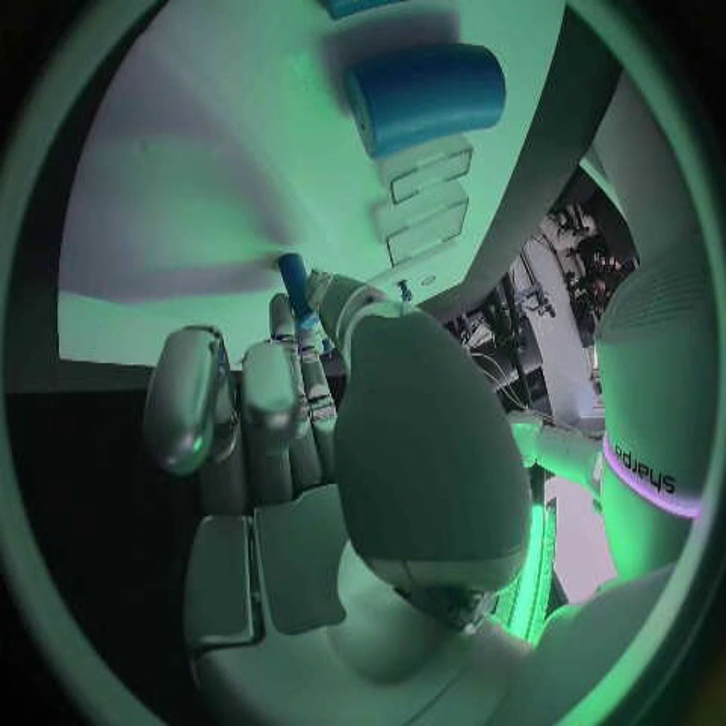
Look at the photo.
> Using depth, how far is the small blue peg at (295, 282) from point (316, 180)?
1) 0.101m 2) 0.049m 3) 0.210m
2
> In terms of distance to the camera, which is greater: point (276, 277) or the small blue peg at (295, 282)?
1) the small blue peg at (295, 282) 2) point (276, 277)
2
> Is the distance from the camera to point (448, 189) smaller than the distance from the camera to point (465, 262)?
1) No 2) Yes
2
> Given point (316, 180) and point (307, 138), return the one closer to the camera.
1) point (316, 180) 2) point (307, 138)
2
